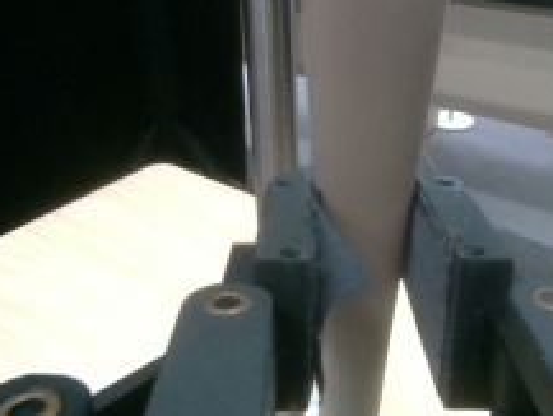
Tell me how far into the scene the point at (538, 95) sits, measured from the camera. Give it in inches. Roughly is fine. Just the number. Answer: 61
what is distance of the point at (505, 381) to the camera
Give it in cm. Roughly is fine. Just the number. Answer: 7
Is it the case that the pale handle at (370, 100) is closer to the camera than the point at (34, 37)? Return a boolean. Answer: true
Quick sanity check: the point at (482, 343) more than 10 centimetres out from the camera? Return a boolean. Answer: false
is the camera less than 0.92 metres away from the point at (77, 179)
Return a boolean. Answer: false
